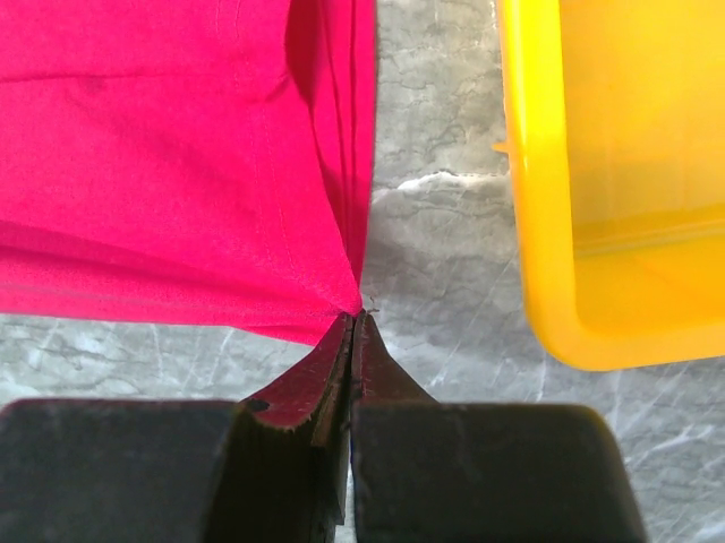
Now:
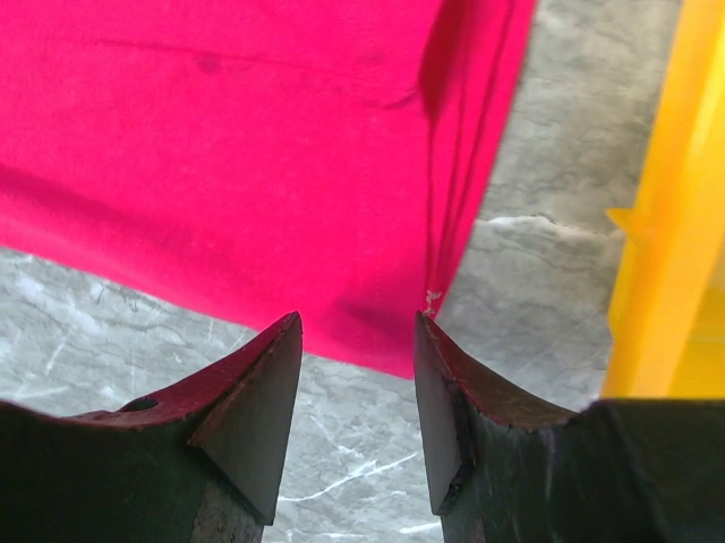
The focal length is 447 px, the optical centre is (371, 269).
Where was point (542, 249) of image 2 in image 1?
[452, 202]
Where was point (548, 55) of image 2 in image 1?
[406, 28]
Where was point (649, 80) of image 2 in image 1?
[495, 31]
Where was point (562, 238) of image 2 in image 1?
[466, 187]
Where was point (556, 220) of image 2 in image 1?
[456, 171]
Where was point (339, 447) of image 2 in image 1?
hidden
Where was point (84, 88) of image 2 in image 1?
out of view
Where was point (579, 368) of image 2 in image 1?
[520, 309]
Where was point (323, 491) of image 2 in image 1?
hidden
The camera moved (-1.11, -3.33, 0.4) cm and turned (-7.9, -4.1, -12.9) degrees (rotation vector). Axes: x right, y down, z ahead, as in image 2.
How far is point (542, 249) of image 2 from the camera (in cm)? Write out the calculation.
Match in image 1: (452, 202)
Lens distortion: small
Corrected for the turn = (452, 202) rotated by (7.9, 4.1, 12.9) degrees = (509, 161)
Parallax in y = 161 - 249 = -88 px
Pixels from centre = 161 - 269 = -108 px
Depth = (focal length * move down - pixels from centre * move ahead) / parallax = (447 * (-3.33) - (-108) * 0.4) / (-88) = (-1488.51 - (-43.2)) / (-88) = -1445.31 / (-88) = 16.4 cm
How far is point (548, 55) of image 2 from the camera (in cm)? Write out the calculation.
Match in image 1: (406, 28)
Lens distortion: small
Corrected for the turn = (406, 28) rotated by (7.9, 4.1, 12.9) degrees = (509, -42)
Parallax in y = -42 - 55 = -97 px
Pixels from centre = -42 - 269 = -311 px
Depth = (focal length * move down - pixels from centre * move ahead) / parallax = (447 * (-3.33) - (-311) * 0.4) / (-97) = (-1488.51 - (-124.4)) / (-97) = -1364.11 / (-97) = 14.1 cm
